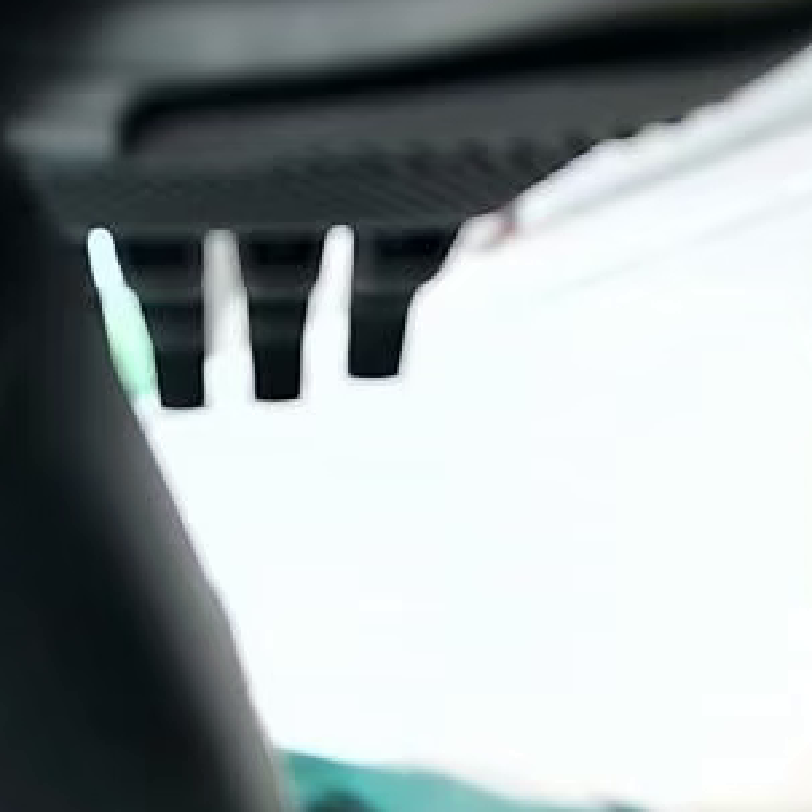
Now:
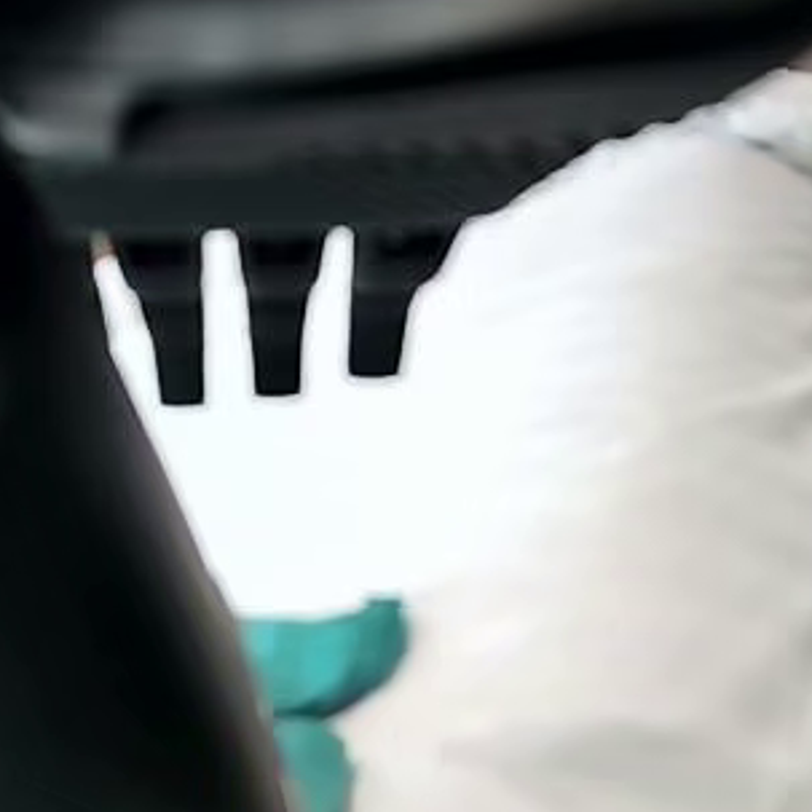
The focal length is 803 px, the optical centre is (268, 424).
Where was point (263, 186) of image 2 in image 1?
on the gripper
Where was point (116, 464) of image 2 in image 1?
on the gripper
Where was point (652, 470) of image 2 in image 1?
out of view
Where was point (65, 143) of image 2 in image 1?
on the gripper
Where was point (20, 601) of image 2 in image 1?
on the gripper
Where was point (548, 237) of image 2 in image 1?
out of view
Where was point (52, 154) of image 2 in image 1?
on the gripper
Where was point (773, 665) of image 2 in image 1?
out of view
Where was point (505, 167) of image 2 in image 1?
on the gripper
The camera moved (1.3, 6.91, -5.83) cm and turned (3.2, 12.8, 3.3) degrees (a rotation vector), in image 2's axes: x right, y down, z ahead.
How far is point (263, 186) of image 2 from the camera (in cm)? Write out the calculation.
Same point in image 1: it moves with the camera, so can't triangulate
Depth ≈ 7.5 cm
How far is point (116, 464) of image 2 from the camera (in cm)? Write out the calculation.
Same point in image 1: it moves with the camera, so can't triangulate
Depth ≈ 6.9 cm
